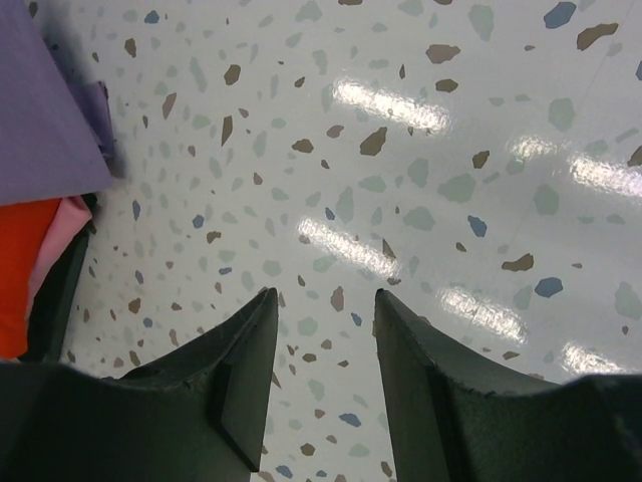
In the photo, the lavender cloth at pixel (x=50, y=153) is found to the left of the gripper.
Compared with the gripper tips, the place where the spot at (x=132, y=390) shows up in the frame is lower.
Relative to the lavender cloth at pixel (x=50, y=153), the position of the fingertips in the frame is lower.
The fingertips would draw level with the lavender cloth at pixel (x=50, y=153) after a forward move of 216 mm.
